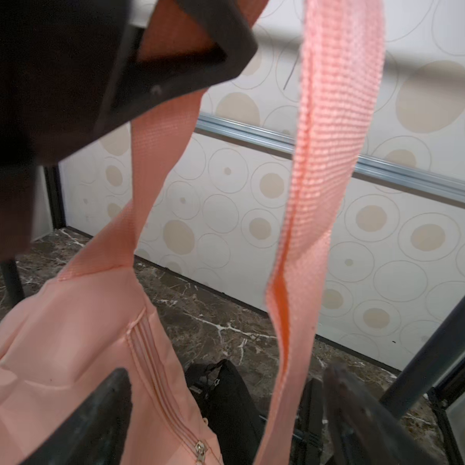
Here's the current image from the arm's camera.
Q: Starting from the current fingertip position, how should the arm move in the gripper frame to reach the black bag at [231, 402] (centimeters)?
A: right: 0.5, down: 30.5, forward: 18.1
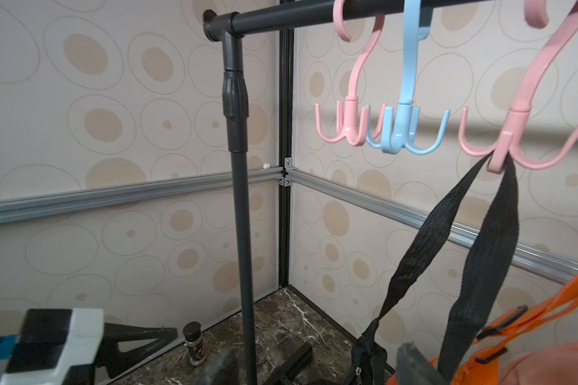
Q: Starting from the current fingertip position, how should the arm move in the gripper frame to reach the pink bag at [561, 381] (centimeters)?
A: right: 26.2, down: 17.7, forward: 10.4
